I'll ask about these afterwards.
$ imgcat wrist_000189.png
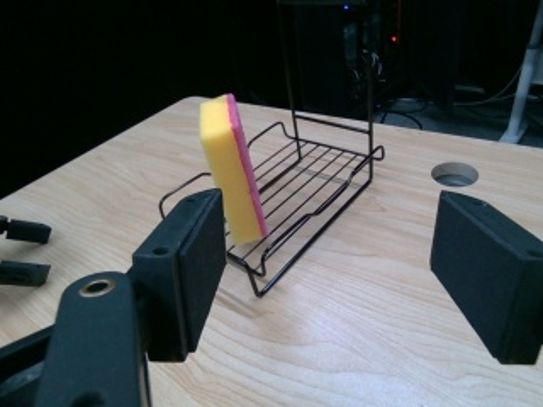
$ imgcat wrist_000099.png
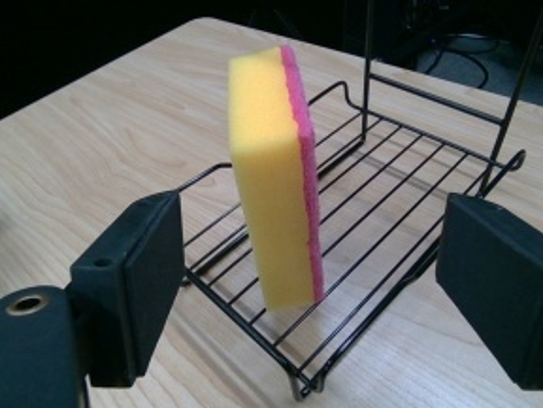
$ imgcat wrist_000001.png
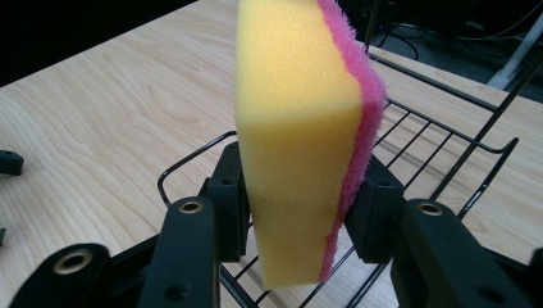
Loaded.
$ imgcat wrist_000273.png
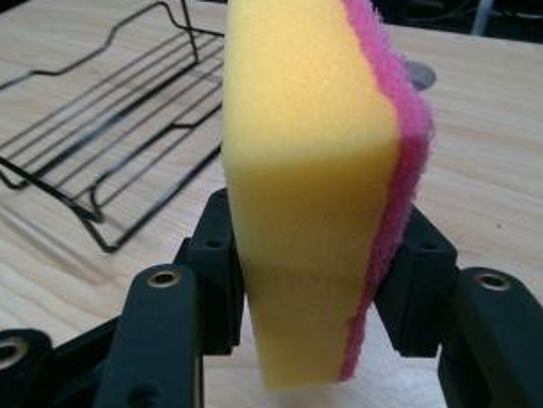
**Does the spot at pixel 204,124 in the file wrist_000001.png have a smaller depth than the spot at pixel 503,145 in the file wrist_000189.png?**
Yes

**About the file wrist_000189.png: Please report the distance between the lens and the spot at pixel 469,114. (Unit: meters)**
1.788

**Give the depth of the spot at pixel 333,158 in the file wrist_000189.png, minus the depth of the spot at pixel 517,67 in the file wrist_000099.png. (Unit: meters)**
-1.106

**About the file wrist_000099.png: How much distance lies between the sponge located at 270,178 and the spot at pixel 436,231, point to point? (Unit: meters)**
0.177

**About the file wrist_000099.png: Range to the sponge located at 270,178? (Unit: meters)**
0.146

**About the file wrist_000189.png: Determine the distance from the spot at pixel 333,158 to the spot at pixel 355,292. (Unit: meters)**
0.217

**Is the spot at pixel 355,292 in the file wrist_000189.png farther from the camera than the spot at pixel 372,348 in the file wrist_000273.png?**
Yes

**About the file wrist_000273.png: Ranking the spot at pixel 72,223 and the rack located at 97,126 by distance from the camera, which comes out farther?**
rack located at 97,126

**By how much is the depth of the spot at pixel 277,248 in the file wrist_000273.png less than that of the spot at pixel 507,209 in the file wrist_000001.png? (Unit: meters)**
0.142

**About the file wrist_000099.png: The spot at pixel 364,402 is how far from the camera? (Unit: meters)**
0.209

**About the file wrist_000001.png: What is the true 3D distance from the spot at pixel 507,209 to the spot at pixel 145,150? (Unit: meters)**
0.307

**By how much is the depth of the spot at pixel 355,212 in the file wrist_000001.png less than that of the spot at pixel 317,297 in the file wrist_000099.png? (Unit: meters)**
0.125

